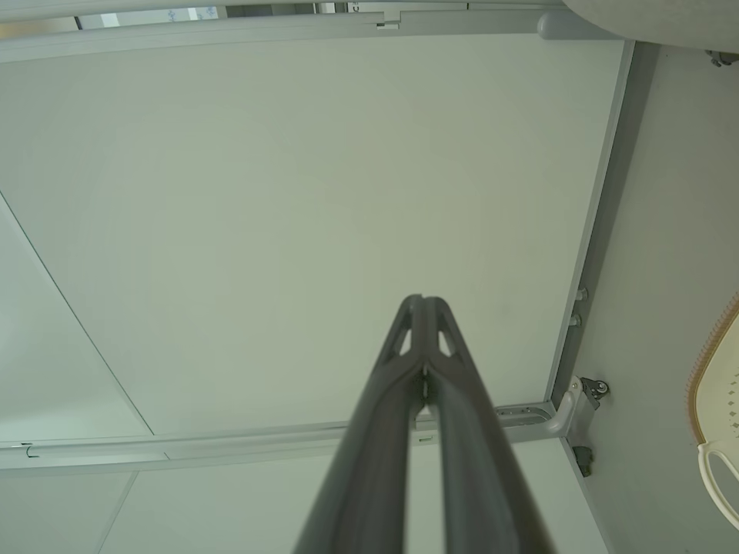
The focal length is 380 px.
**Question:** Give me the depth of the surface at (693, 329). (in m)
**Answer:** 0.593 metres

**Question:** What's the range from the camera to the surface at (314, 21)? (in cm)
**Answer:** 65.5 centimetres

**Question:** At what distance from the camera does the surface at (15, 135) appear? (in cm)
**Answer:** 76.4 centimetres

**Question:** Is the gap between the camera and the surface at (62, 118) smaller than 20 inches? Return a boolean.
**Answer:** false

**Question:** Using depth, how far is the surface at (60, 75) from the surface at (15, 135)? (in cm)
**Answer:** 16.2 centimetres

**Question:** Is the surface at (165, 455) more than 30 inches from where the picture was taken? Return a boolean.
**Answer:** true

